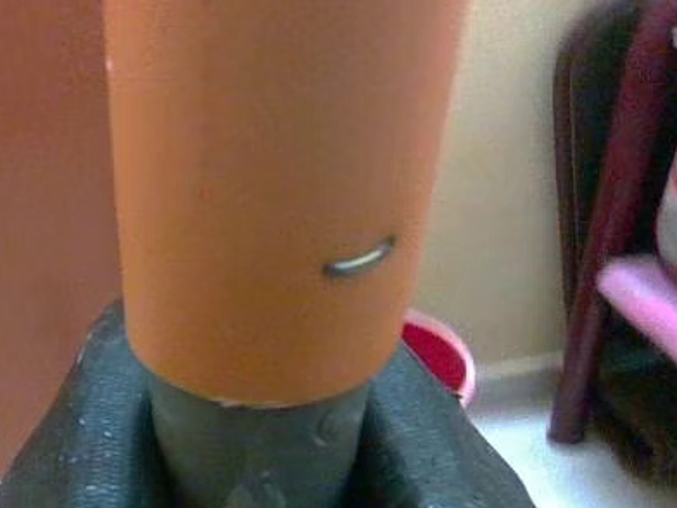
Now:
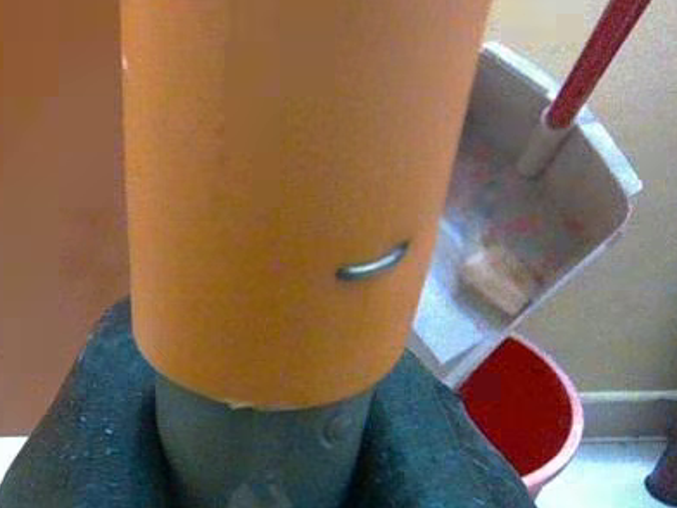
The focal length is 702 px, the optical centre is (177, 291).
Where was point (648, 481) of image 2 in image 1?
[543, 431]
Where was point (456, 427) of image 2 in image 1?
on the gripper
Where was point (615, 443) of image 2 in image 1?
[515, 407]
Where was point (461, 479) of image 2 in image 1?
on the gripper
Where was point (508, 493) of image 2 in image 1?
on the gripper
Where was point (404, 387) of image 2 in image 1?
on the gripper
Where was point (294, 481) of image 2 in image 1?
on the gripper
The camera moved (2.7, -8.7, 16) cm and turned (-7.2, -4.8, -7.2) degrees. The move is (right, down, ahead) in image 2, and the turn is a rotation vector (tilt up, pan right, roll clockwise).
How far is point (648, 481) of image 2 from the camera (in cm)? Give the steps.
In image 1: (543, 431)
Lens distortion: small
Without the rotation = (543, 431) rotated by (7.2, 4.8, 7.2) degrees = (596, 395)
Shift in y = 395 - 481 = -86 px
Pixels from centre = 395 - 291 = 104 px
Depth = (focal length * move down - pixels from centre * move ahead) / shift = (702 * (-8.7) - 104 * 16) / (-86) = (-6107.4 - 1664) / (-86) = -7771.4 / (-86) = 90.4 cm
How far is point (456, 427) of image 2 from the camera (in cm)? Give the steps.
In image 1: it moves with the camera, so can't triangulate
Depth ≈ 6.6 cm
